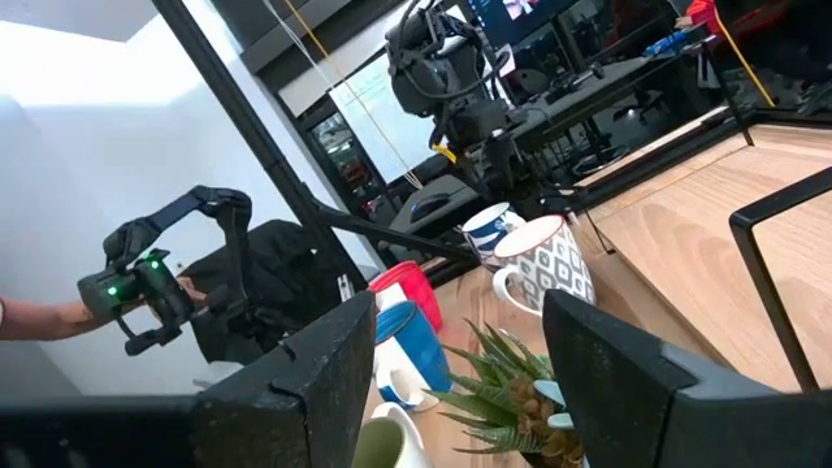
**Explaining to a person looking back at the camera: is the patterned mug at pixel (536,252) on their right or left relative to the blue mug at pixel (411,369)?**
left

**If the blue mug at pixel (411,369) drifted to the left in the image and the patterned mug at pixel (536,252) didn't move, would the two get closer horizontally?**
no

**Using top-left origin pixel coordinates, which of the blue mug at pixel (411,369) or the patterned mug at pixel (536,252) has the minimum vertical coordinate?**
the patterned mug

